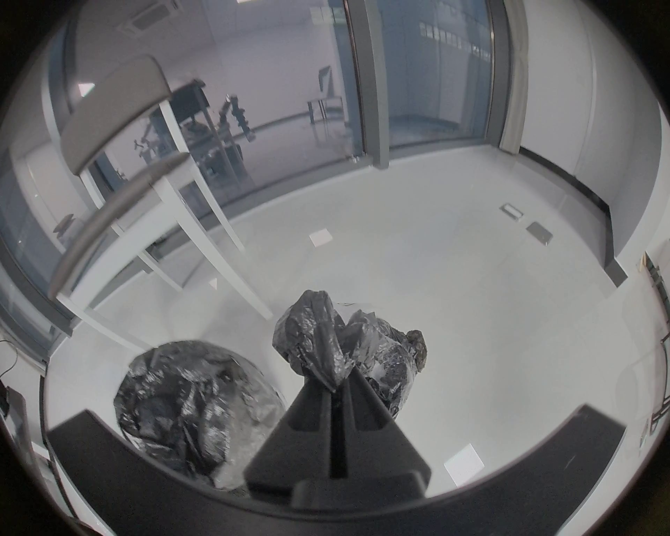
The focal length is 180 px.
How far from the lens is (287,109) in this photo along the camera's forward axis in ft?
2.29

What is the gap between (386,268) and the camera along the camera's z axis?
0.55 m

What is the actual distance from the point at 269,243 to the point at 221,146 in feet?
1.88

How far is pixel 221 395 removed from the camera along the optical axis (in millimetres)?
160

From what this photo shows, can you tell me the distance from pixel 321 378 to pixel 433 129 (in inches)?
64.37

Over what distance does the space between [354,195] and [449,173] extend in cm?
62.1

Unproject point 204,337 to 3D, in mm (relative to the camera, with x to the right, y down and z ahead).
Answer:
(-414, 223, 482)

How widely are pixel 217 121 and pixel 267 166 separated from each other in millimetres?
346

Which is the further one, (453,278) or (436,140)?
(436,140)

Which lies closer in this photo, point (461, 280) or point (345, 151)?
point (461, 280)

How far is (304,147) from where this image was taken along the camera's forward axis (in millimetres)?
874

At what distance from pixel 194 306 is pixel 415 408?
75.4 cm

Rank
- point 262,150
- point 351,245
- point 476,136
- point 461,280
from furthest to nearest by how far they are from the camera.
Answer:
point 476,136, point 262,150, point 351,245, point 461,280

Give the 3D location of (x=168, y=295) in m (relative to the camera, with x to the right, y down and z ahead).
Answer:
(-0.738, 0.119, 0.626)

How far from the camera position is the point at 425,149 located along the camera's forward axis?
1.06 metres

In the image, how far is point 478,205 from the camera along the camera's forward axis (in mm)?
677

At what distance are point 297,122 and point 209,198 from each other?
61.5 cm

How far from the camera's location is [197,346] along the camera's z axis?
19.5 cm

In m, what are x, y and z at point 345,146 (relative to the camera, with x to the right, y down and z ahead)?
(0.069, -0.724, 0.952)

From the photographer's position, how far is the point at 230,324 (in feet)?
1.65

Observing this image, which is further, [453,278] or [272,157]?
[272,157]

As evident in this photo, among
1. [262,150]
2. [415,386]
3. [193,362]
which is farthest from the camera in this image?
[262,150]

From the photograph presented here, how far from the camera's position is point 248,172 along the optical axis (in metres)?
0.84
